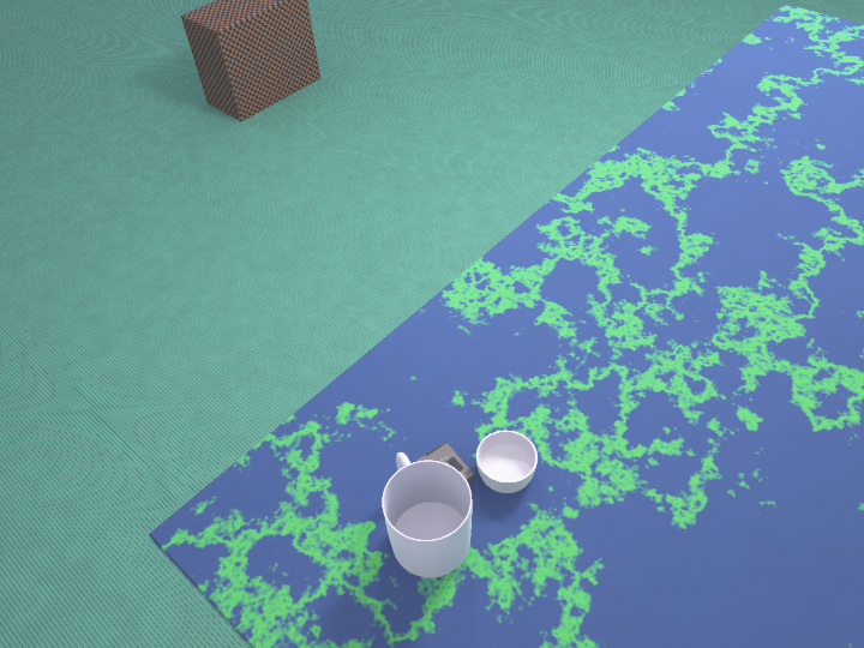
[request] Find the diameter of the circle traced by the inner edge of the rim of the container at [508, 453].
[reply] 0.07 meters.
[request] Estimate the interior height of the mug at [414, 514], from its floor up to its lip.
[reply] 0.09 meters.
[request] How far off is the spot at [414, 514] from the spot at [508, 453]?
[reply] 0.14 meters.
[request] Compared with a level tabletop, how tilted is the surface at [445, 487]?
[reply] 89°.
